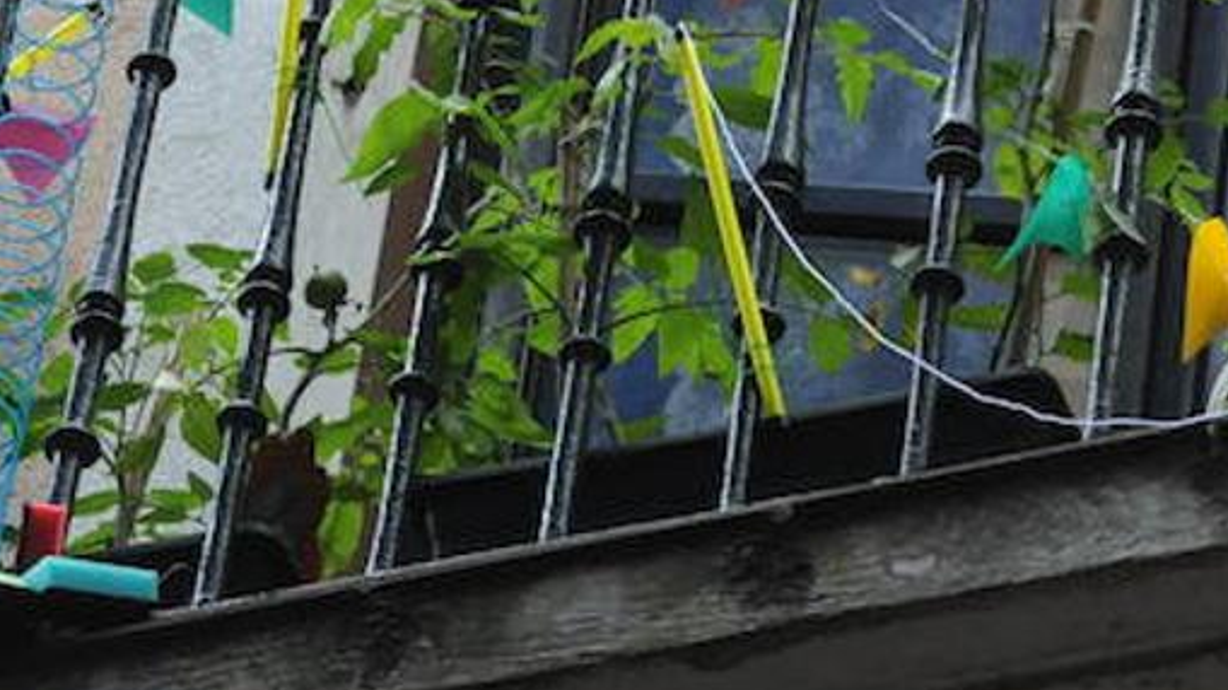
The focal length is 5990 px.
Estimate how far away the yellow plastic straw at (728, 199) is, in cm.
585.2
